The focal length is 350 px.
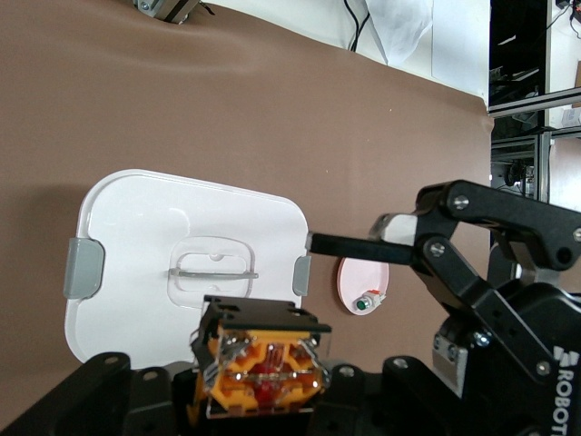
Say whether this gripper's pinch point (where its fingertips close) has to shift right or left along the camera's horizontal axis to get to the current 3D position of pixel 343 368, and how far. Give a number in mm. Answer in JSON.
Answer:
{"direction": "right", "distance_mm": 27}

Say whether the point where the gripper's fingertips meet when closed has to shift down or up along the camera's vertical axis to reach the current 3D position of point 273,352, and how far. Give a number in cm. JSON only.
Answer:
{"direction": "up", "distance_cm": 2.6}

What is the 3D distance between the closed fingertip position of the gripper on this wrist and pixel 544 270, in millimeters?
135

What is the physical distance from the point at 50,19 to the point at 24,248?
0.314 m

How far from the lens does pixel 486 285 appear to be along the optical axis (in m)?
0.154

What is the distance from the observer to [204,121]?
0.619m

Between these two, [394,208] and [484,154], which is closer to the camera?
[394,208]

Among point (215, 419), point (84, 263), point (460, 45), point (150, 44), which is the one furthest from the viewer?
point (460, 45)

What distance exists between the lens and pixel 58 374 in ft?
1.632

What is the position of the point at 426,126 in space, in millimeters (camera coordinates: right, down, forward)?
(397, -285, 1048)

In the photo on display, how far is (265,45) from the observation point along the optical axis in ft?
2.270

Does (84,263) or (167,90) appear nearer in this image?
(84,263)

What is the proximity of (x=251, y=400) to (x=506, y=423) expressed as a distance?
0.374 ft

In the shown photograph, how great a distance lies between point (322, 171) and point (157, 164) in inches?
14.39

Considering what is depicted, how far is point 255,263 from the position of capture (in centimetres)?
51.9

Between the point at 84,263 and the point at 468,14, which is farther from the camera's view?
the point at 468,14

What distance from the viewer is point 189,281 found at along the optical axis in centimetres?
45.5

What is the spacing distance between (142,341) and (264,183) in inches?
14.89

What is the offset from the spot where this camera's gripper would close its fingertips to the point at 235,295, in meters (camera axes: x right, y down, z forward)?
(-0.072, 0.042, 0.335)

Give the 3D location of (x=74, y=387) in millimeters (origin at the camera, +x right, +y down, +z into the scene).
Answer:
(-56, 42, 89)

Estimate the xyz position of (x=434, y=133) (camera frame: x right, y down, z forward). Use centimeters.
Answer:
(43.4, -27.1, 107.8)

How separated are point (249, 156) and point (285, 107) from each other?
0.457 feet

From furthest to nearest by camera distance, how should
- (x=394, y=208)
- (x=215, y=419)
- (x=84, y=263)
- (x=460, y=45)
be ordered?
(x=460, y=45) → (x=394, y=208) → (x=84, y=263) → (x=215, y=419)

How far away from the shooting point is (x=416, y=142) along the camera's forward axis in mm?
1017

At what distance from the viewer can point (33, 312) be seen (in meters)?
0.477

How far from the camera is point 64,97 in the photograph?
491 millimetres

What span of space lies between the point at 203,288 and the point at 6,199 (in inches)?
11.07
